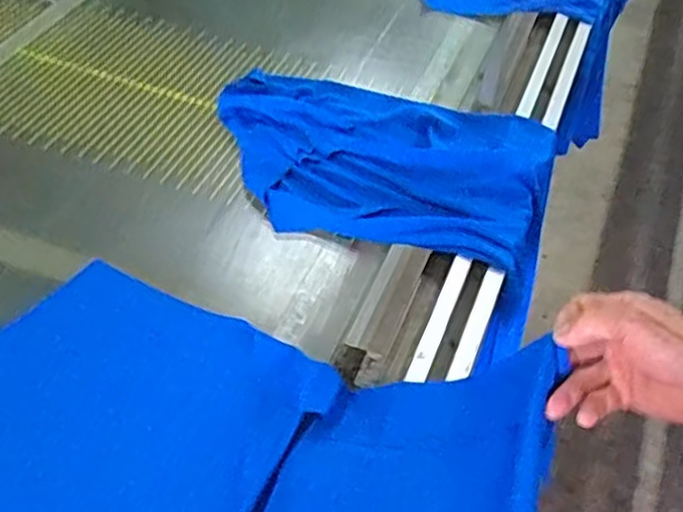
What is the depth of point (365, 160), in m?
0.758
